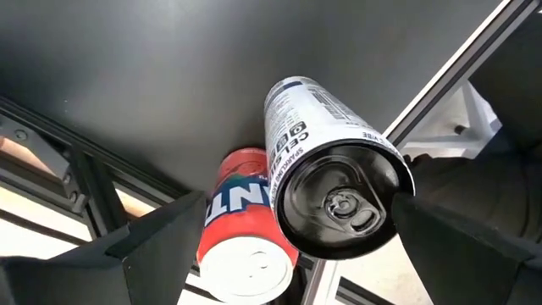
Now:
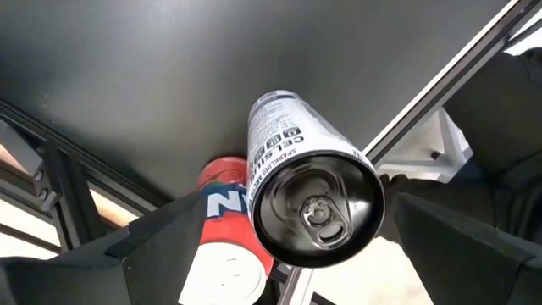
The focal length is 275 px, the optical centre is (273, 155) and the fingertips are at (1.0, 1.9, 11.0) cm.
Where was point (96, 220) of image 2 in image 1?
[124, 218]
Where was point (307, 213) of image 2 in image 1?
[332, 205]
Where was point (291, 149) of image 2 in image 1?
[309, 142]
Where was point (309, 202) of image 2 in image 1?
[332, 194]
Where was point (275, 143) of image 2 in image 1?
[291, 137]
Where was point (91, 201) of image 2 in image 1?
[117, 200]
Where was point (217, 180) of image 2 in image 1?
[237, 173]
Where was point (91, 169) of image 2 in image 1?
[115, 169]
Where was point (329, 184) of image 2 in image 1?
[353, 173]
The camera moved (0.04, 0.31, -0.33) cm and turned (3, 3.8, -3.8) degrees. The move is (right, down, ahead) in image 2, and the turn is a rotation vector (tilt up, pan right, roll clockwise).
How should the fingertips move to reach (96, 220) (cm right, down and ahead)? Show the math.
In image 1: (124, 218)
Lens distortion: small
With the camera's turn undone = (124, 218) rotated by (-3, -3.8, 3.8) degrees = (93, 225)
Parallax in y = 225 - 220 = 5 px, too small to triangulate
Depth by eye ≈ 19.1 cm
Right of the camera = (x - centre x) * depth / focal length = (96 - 273) * 19.1 / 275 = -12.3 cm
Down from the camera = (y - centre y) * depth / focal length = (220 - 155) * 19.1 / 275 = 4.5 cm
From the fingertips = (right, down, depth) - fingertips = (-12.3, 4.5, 19.1) - (1.0, 1.9, 11.0) = (-13.3, 2.6, 8.1) cm
Between the fingers? no
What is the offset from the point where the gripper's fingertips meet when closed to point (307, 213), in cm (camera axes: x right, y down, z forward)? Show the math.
In image 1: (332, 205)
Lens distortion: small
With the camera's turn undone = (332, 205) rotated by (-3, -3.8, 3.8) degrees = (310, 223)
Parallax in y = 223 - 213 = 10 px
Pixels from centre = 223 - 155 = 68 px
Depth = (focal length * move down - pixels from centre * move ahead) / parallax = (275 * 0.31 - 68 * (-0.33)) / 10 = (85.25 - (-22.44)) / 10 = 107.69 / 10 = 10.8 cm
Right of the camera = (x - centre x) * depth / focal length = (307 - 273) * 10.8 / 275 = 1.3 cm
Down from the camera = (y - centre y) * depth / focal length = (213 - 155) * 10.8 / 275 = 2.3 cm
From the fingertips = (right, down, depth) - fingertips = (1.3, 2.3, 10.8) - (1.0, 1.9, 11.0) = (0.3, 0.4, -0.2) cm
Between the fingers? yes
